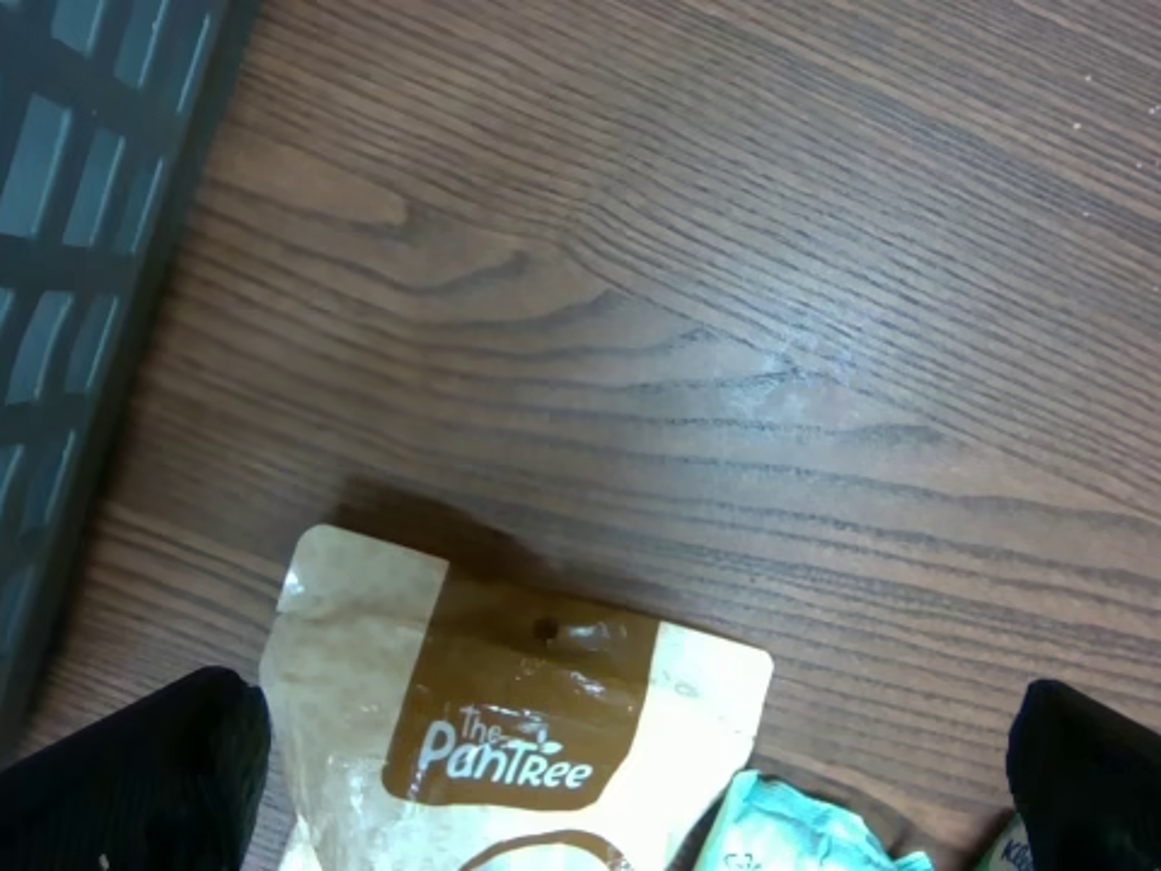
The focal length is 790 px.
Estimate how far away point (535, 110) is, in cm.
24.2
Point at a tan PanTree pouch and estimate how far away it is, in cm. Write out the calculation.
Pixel: (516, 724)
Edges: (263, 684), (705, 809)
Size in the image = sqrt((705 - 263)^2 + (809 - 684)^2) = 459 px
Real size: about 14.1 cm
Depth = focal length * real size / size in the image = 790 * 14.1 / 459 = 24.3 cm
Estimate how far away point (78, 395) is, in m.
0.193
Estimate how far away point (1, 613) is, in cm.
19.3
